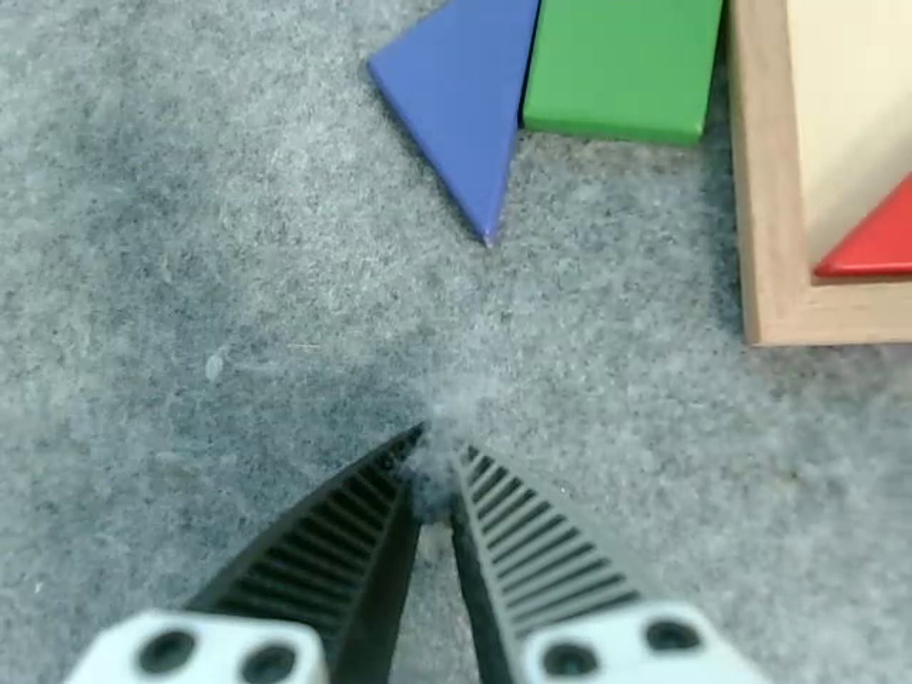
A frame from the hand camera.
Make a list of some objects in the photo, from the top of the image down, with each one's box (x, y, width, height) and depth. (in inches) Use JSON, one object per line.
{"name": "green block", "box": [523, 0, 199, 144], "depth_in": 5.0}
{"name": "blue triangle block", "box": [368, 0, 171, 244], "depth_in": 5.3}
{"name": "wooden tray", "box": [730, 0, 182, 345], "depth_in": 4.9}
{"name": "red triangle block", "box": [815, 174, 97, 102], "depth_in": 4.6}

